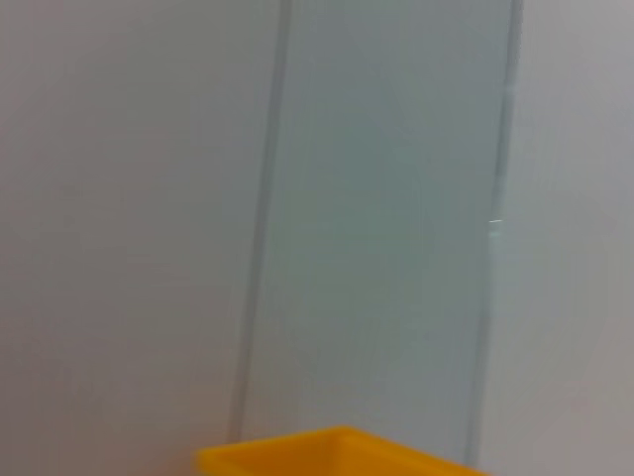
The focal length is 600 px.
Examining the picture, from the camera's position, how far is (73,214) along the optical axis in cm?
36.6

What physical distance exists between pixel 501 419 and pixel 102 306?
56.5 cm

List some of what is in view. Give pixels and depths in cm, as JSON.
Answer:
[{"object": "yellow bin", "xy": [327, 455], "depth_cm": 46.0}]

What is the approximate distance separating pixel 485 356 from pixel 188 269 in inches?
18.76

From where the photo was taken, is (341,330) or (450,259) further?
(450,259)

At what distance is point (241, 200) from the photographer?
1.492 feet

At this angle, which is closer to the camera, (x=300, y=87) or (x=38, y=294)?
(x=38, y=294)

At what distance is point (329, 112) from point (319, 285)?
0.149 m

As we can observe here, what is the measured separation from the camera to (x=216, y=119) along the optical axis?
1.430ft

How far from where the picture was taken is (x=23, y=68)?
34.4cm

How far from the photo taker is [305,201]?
50.4 cm

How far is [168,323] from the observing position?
0.414 m

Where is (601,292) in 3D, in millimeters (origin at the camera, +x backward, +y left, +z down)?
(-706, -337, 60)

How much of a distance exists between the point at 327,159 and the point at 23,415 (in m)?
0.301

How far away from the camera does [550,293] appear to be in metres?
0.741

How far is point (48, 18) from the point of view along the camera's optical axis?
35.3 centimetres

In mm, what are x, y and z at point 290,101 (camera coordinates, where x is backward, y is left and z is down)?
(-487, 16, -112)

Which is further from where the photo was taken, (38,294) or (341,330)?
(341,330)
